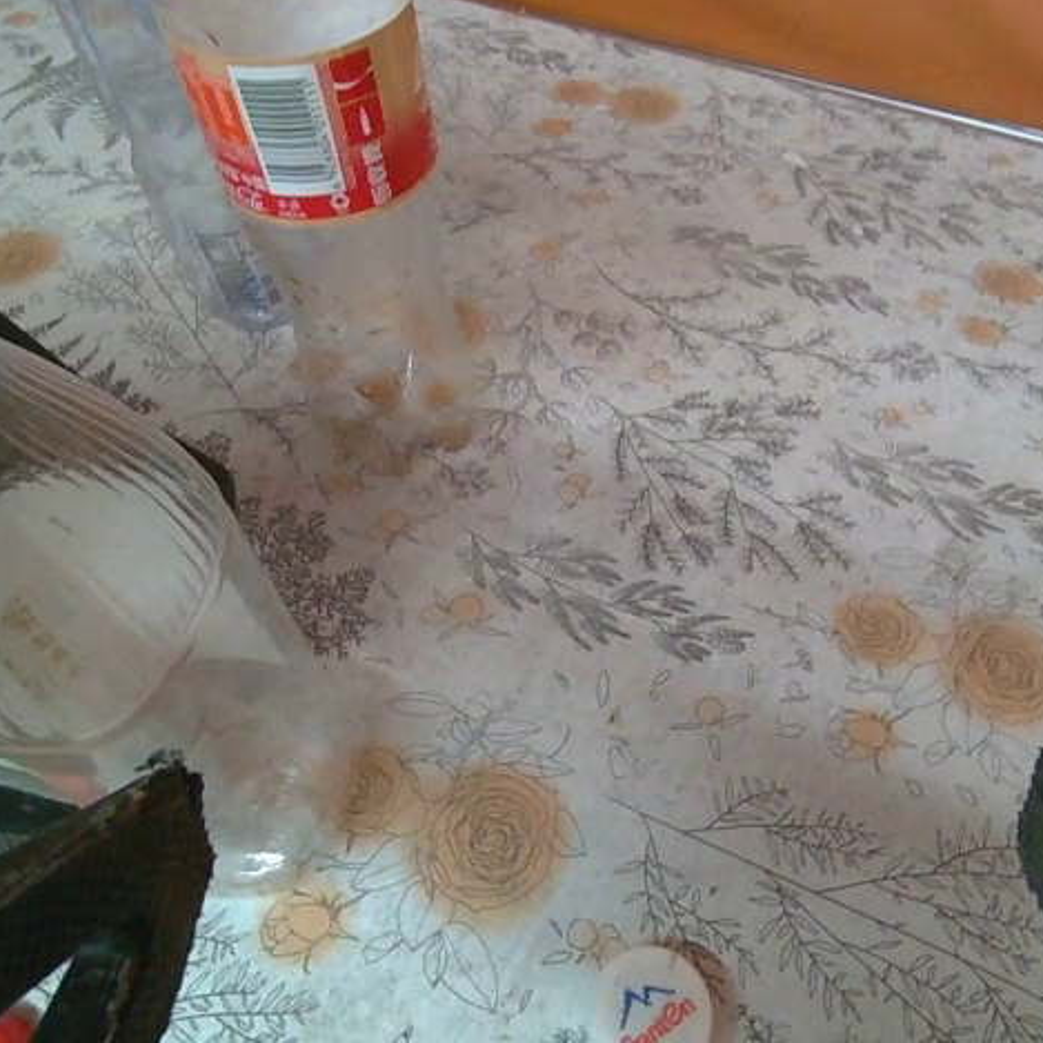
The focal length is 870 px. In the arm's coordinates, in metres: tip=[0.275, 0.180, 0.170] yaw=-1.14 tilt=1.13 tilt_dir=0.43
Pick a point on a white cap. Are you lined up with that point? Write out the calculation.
White cap: at (650, 1004)
Where the gripper would land if lowered straight down: (615, 1017)
Offset right in the image ≈ 0.009 m
Offset up in the image ≈ 0.003 m
Image right, in the arm's axes = (cos(yaw), sin(yaw)) = (cos(-1.14), sin(-1.14)) = (0.418, -0.909)
Image up, in the arm's axes = (-sin(yaw), cos(yaw)) = (0.909, 0.418)
Move = offset right × image right + offset up × image up = 0.009 × (0.418, -0.909) + 0.003 × (0.909, 0.418) = (0.006, -0.007) m
Goal = tip + move = (0.275, 0.180) + (0.006, -0.007) = (0.281, 0.173) m
Length of the move = √(0.006² + (-0.007)²) = 0.009 m
Lined up (within 0.02 m)? 0.009 < 0.02, so yes
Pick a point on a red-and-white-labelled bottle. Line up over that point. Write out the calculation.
Red-and-white-labelled bottle: at (319, 112)
Where the gripper would land if lowered straight down: (615, 1017)
Offset right in the image ≈ -0.070 m
Offset up in the image ≈ 0.172 m
Image right, in the arm's axes = (cos(yaw), sin(yaw)) = (cos(-1.14), sin(-1.14)) = (0.418, -0.909)
Image up, in the arm's axes = (-sin(yaw), cos(yaw)) = (0.909, 0.418)
Move = offset right × image right + offset up × image up = -0.070 × (0.418, -0.909) + 0.172 × (0.909, 0.418) = (0.127, 0.136) m
Goal = tip + move = (0.275, 0.180) + (0.127, 0.136) = (0.402, 0.316) m
Length of the move = √(0.127² + 0.136²) = 0.186 m
Lined up before the move (within 0.02 m)? 0.186 ≥ 0.02, so no
